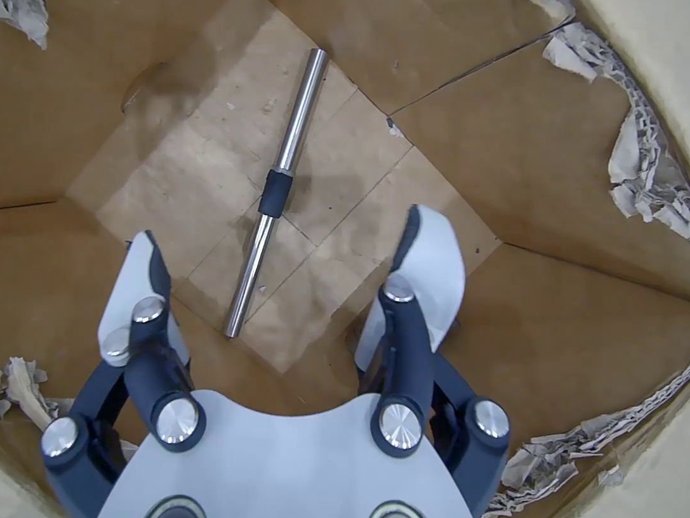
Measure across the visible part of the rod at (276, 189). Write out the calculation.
Real size ~ 23.1 cm
Edges: (232, 337), (319, 48)
Size in pixels = sqrt((319 - 232)**2 + (337 - 48)**2) = 302 px
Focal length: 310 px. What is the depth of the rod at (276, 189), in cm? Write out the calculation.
Distance from the camera = focal length * real size / size in pixels = 310 * 23.1 / 302 = 23.7 cm
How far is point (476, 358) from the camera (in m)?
0.19
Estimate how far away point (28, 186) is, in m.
0.19
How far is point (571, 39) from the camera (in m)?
0.09
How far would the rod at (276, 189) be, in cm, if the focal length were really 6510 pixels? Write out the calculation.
Distance from the camera = focal length * real size / size in pixels = 6510 * 23.1 / 302 = 498.0 cm
